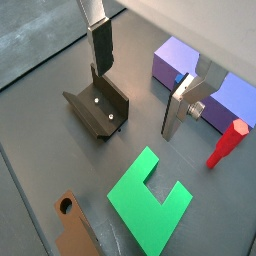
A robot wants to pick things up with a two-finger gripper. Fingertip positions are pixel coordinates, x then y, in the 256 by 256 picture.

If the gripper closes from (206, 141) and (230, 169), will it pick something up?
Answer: No

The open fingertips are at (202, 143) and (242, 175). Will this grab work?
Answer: No

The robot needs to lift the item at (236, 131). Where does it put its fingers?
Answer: [[217, 128], [242, 154]]

